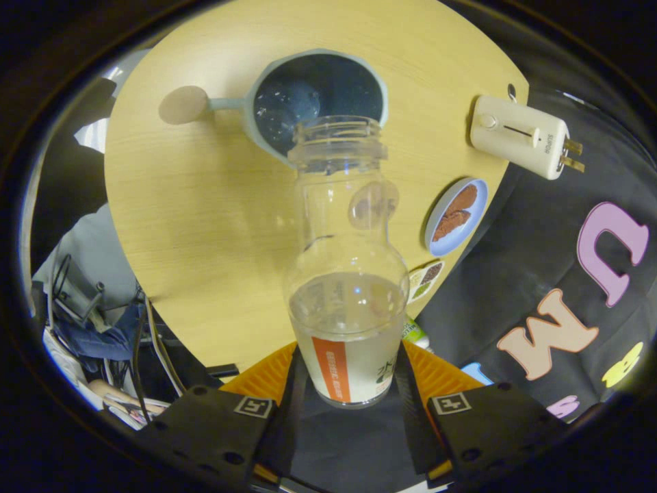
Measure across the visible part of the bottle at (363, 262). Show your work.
Real span ≈ 4.8 cm
Opposite edges: (293, 262), (402, 262)
Apparent span = 402 − 293 = 109 px
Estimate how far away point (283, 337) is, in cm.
41.6
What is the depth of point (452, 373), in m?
0.091
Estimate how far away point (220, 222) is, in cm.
20.9
